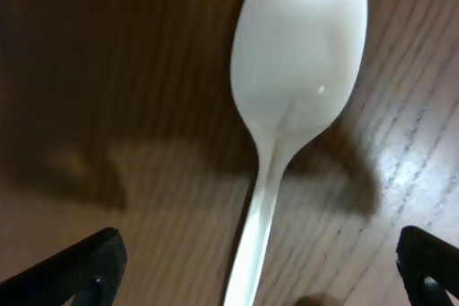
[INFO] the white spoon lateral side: right
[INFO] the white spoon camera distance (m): 0.08
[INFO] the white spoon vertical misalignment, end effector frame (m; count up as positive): 0.07
